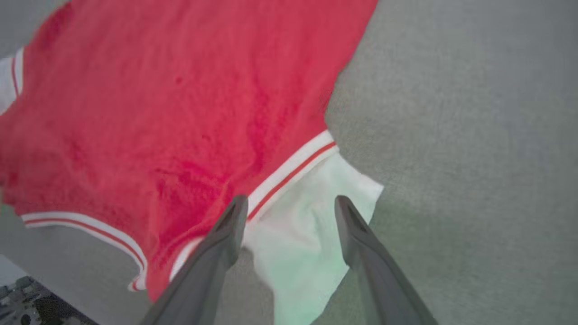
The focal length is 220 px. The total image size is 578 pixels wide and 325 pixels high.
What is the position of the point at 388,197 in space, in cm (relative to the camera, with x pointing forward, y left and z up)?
(18.2, -7.9, -1.5)

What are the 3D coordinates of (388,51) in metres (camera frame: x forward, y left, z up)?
(0.196, -0.086, 0.113)

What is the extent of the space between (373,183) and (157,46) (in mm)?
236

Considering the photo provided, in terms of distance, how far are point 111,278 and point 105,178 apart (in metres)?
0.089

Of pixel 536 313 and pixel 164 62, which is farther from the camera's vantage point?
pixel 164 62

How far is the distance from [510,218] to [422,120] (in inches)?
4.21

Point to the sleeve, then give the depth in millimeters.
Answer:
[307, 216], 173 millimeters

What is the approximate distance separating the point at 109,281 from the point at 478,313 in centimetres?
30.2

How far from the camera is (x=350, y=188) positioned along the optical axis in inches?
7.10

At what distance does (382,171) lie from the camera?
0.614ft

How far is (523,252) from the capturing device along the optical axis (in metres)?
0.169

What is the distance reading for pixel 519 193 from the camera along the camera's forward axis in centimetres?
18.1

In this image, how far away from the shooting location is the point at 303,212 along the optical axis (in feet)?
0.570

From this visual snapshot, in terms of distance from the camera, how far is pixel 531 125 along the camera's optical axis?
0.194 m

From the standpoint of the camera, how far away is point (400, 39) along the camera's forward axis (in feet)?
0.629

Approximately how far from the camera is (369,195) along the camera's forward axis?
0.591 feet
